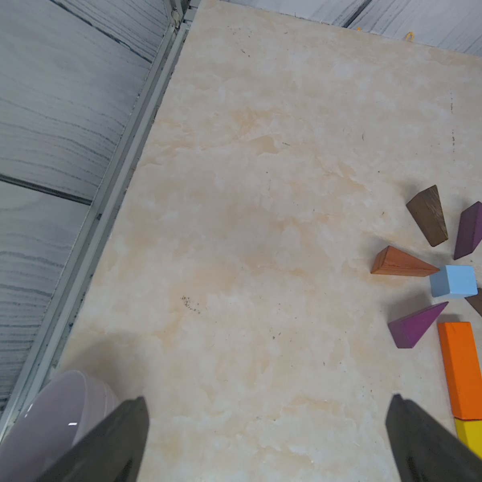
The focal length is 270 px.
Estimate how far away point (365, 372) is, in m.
0.285
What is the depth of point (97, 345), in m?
0.285
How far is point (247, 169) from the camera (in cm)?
34.4
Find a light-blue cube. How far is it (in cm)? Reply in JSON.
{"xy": [454, 280], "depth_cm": 28.4}
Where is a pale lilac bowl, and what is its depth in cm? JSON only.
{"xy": [57, 417], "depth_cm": 25.0}
